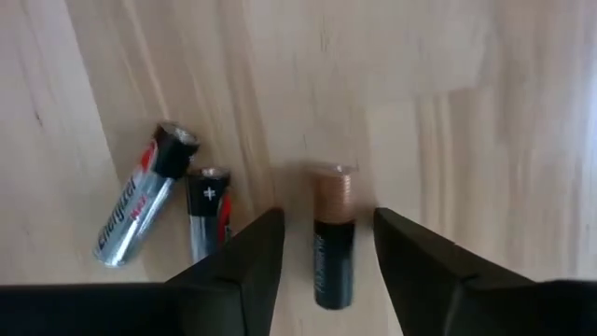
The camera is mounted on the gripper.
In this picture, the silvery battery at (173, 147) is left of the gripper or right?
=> Left!
